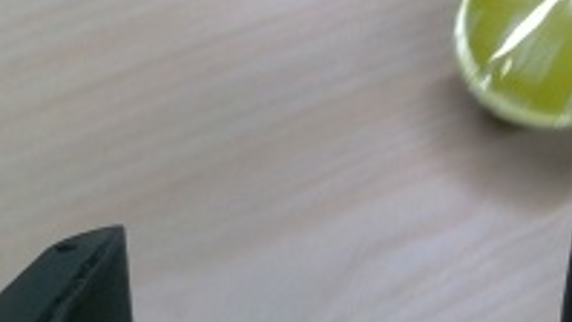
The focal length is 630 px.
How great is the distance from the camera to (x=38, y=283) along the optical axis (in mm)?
78

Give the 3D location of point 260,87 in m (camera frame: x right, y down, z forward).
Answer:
(-0.008, -0.022, 0.195)

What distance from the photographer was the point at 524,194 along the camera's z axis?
173mm

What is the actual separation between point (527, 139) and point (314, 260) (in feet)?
0.239

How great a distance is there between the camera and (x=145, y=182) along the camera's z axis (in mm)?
178

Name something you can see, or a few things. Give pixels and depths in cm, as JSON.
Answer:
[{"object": "capsule", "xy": [570, 24], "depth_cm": 15.8}]

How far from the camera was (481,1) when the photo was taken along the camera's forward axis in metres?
0.166

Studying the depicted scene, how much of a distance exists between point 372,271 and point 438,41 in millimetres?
82

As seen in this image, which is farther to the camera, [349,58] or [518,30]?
[349,58]

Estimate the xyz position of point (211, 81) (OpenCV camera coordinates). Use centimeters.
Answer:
(-2.3, -2.4, 19.7)

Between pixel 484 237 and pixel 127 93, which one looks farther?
pixel 127 93

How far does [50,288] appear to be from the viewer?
0.076 meters

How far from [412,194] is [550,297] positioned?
45 mm

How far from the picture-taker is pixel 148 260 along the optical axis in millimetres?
166

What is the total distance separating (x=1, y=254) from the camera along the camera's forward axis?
16.8 centimetres

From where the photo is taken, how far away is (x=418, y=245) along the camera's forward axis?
0.545 ft

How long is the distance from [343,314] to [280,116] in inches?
2.51
